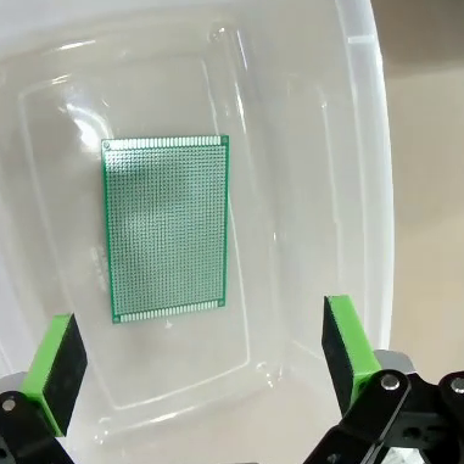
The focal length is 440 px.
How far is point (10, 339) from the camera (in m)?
0.260
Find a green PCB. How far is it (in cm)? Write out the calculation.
Pixel: (166, 184)
Opposite edges: (107, 231), (227, 226)
Span in the image = √((227 − 107)² + (231 − 226)²) = 120 px
Actual span ≈ 7.9 cm
Distance from the camera = focal length × actual span ÷ span in the image = 440 × 7.9 ÷ 120 = 29.0 cm
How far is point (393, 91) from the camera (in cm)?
31.5
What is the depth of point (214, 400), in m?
0.326
